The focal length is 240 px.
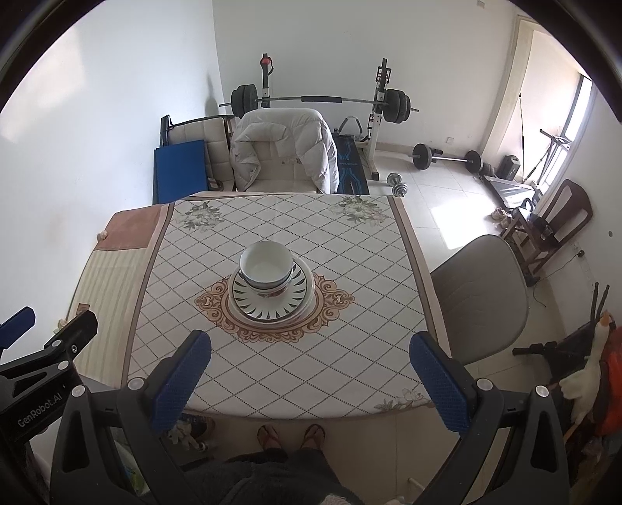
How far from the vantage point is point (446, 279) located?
2.596ft

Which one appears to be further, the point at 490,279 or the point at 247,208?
the point at 247,208

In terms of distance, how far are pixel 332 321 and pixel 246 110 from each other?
1848 mm

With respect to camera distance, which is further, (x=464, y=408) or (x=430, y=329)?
(x=430, y=329)

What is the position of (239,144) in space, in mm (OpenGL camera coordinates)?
(-375, 642, -1140)

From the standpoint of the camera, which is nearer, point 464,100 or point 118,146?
point 118,146

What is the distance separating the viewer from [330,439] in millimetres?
941

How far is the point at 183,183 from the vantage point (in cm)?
114.8

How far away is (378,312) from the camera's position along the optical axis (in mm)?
583

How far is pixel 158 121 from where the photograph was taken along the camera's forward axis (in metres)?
1.010

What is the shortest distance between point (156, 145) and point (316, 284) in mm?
1236

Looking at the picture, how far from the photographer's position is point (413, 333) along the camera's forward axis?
1.798 ft

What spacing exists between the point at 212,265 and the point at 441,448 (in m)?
1.414

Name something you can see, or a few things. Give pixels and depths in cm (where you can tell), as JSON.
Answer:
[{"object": "wooden chair", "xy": [560, 217]}, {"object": "grey chair", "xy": [482, 288], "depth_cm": 61.5}, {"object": "white chair", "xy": [272, 171], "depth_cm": 130.1}, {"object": "floor barbell", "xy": [446, 157], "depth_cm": 236.0}, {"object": "table", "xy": [349, 350], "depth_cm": 52.8}, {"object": "racked barbell", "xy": [322, 100], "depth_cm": 166.1}]

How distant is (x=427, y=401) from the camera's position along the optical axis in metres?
0.447

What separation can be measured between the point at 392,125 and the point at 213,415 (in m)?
2.749

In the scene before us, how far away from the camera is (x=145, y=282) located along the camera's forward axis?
619 millimetres

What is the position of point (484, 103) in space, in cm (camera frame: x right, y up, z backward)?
(197.0, 180.6, -168.1)
